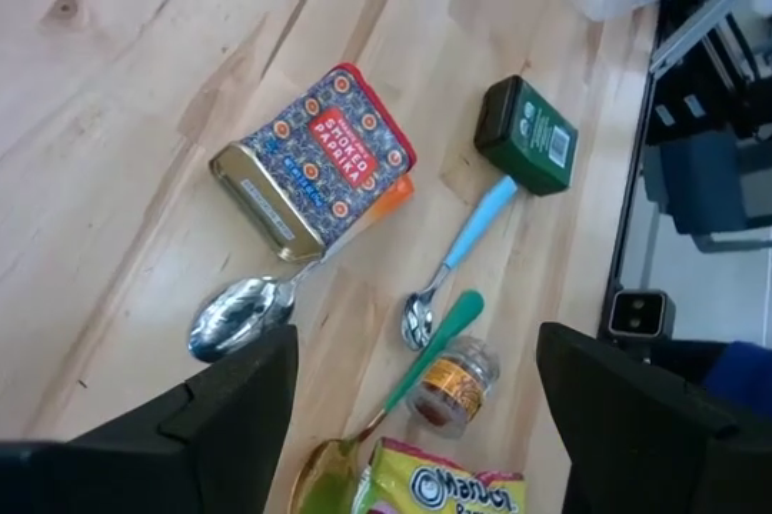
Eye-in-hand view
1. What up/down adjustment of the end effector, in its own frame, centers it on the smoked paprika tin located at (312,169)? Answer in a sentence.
The smoked paprika tin is 2.2 cm up.
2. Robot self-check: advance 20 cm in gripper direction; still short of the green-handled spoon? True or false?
False
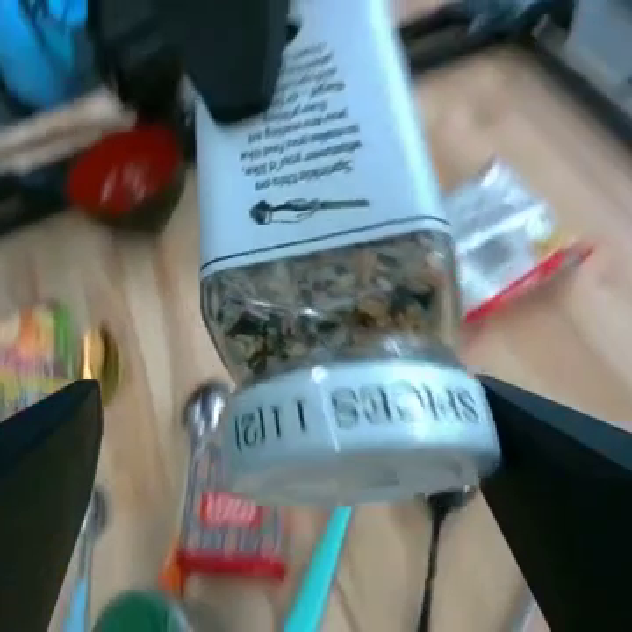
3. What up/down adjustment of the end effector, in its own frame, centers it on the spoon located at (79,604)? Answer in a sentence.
The spoon located at (79,604) is 26.2 cm down.
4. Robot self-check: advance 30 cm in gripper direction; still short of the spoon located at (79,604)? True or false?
False
